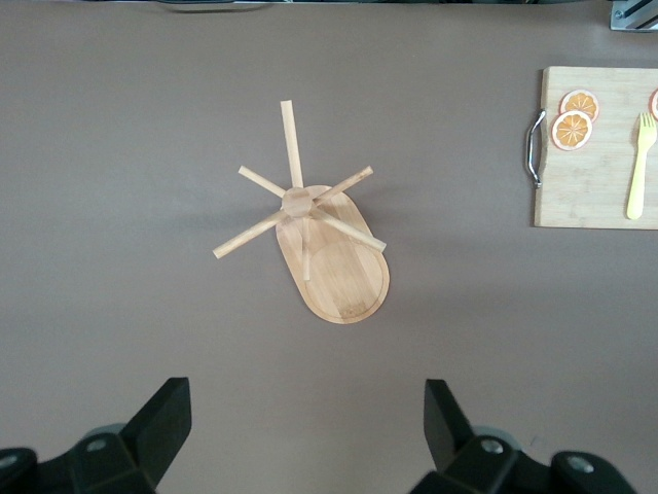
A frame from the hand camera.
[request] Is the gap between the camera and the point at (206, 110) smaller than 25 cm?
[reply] No.
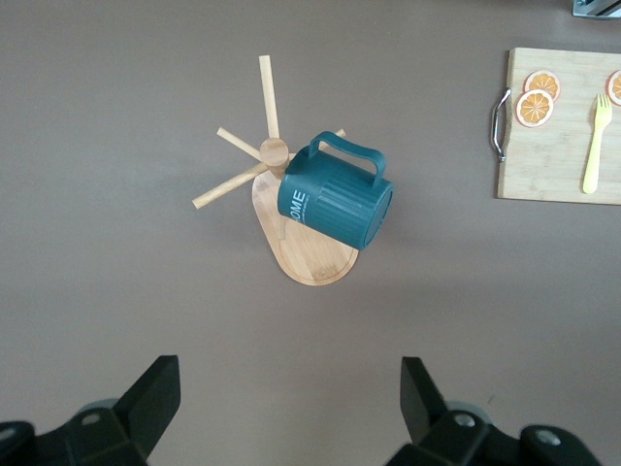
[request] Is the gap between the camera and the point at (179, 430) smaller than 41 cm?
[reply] No.
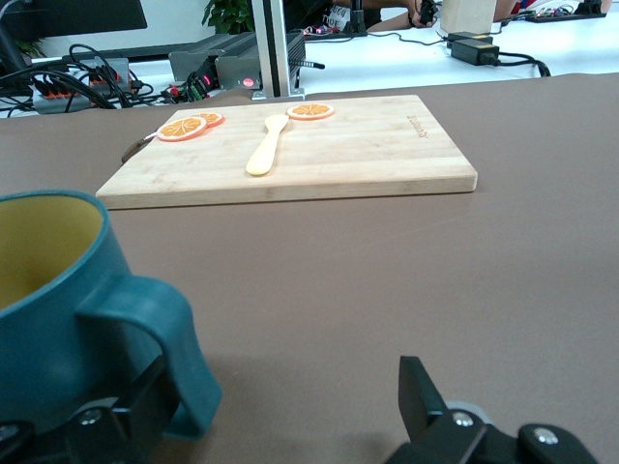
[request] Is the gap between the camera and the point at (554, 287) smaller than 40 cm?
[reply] Yes.
